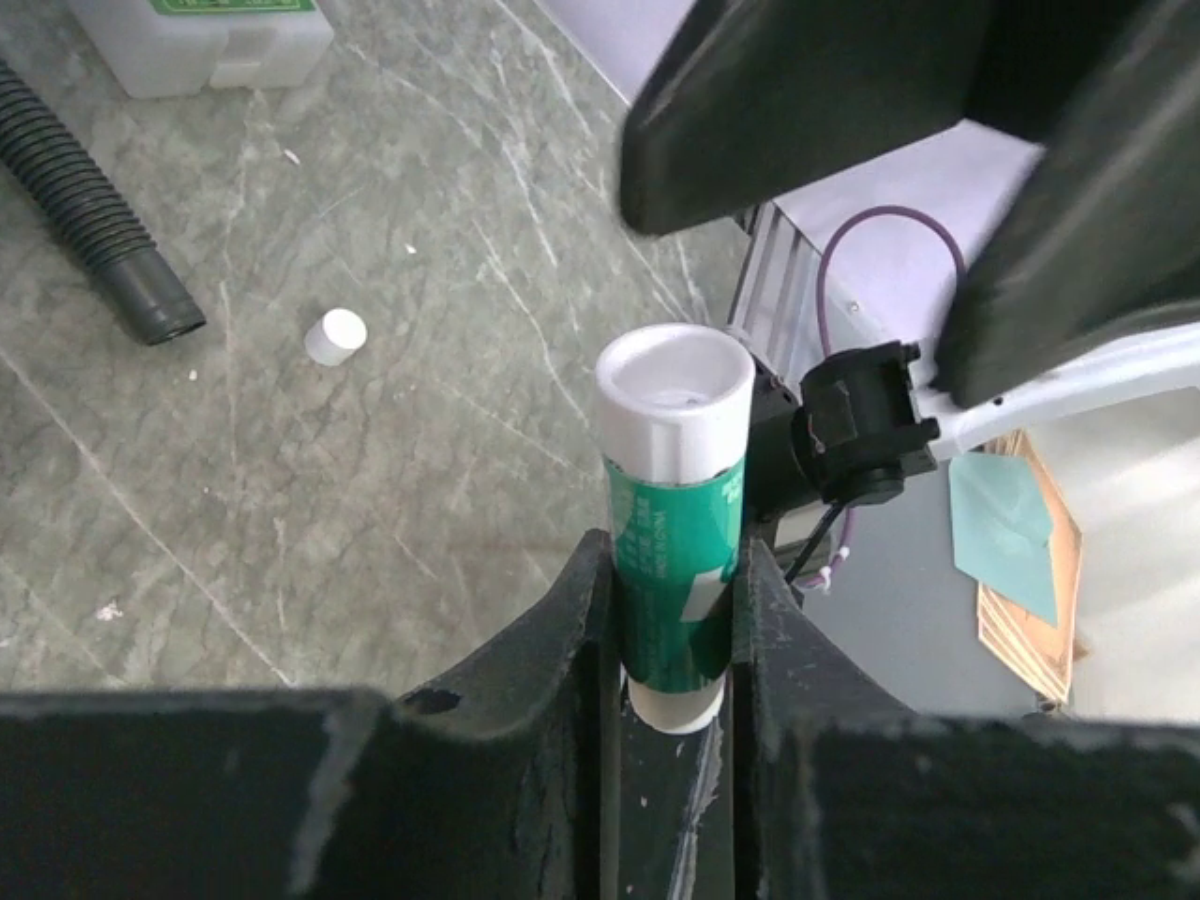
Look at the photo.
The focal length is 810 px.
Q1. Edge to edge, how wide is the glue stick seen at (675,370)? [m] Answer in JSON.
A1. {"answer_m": 0.017}

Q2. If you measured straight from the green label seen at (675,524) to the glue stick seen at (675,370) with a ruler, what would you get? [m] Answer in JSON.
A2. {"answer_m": 0.020}

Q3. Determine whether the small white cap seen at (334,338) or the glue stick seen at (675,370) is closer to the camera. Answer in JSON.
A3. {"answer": "glue stick"}

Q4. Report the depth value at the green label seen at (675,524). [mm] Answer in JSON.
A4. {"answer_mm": 105}

